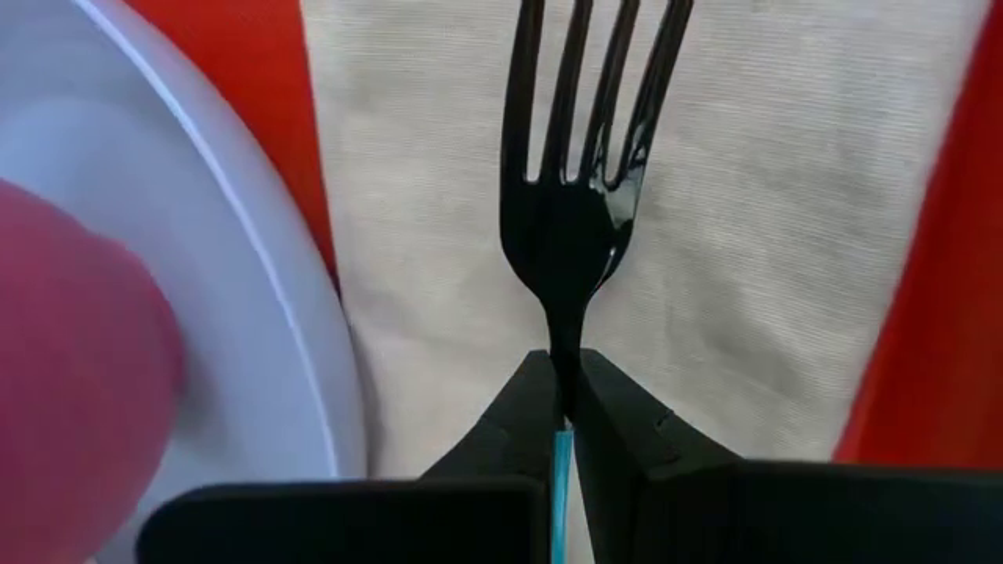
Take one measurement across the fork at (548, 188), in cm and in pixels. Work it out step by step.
Physical span ≈ 2.6 cm
Edge pixels: (500, 176), (635, 212)
Span in pixels = √((635 − 500)² + (212 − 176)²) = 140 px
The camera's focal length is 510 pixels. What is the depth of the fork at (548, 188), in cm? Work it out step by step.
Depth = focal length × physical span ÷ span in pixels = 510 × 2.6 ÷ 140 = 9.5 cm
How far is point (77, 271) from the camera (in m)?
0.140
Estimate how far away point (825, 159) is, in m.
0.083
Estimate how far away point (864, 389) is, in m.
0.091
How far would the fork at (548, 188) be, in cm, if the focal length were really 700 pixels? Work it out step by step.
Depth = focal length × physical span ÷ span in pixels = 700 × 2.6 ÷ 140 = 13.0 cm
